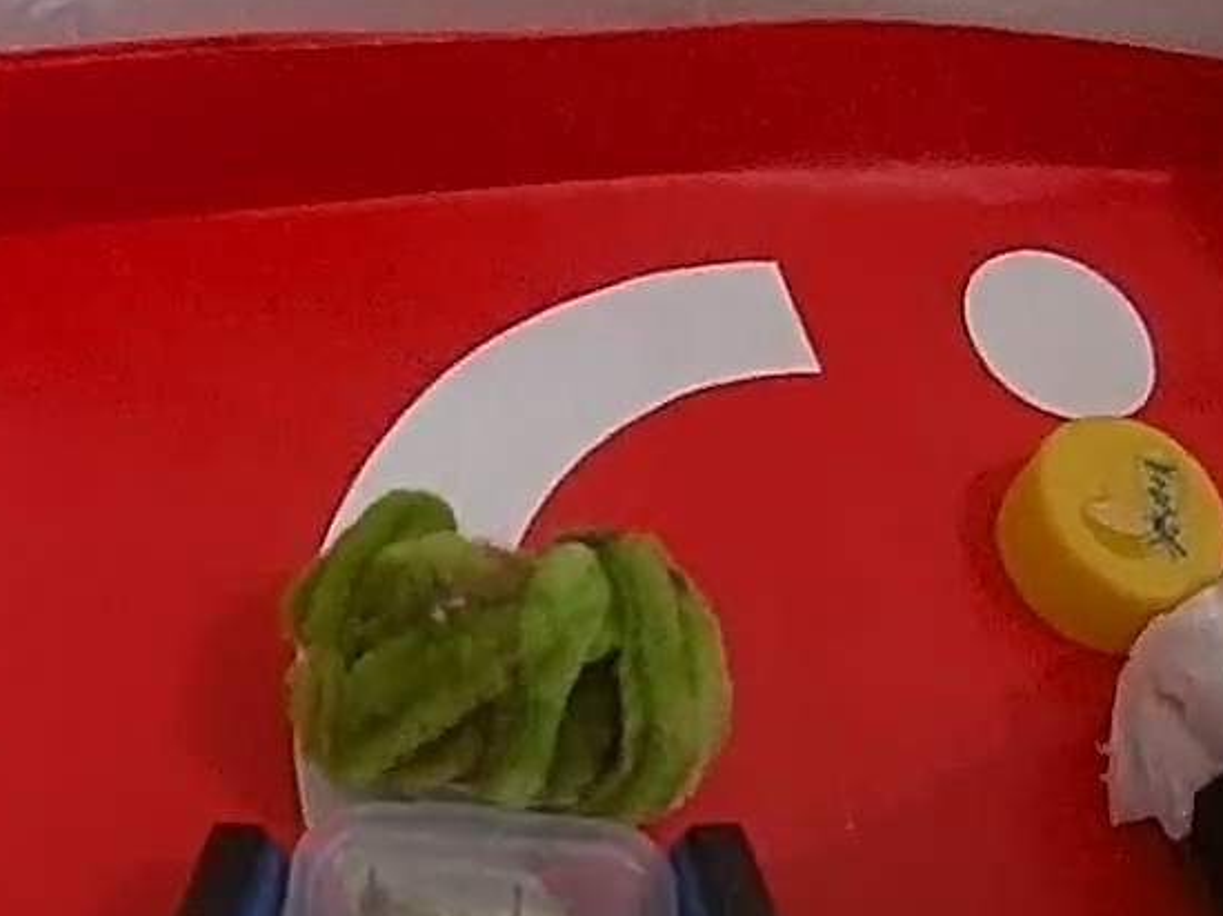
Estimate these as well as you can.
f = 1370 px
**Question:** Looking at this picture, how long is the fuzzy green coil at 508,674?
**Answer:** 4.1 cm

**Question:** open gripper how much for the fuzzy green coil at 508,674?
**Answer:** 2.4 cm

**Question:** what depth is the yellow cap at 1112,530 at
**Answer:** 15.2 cm

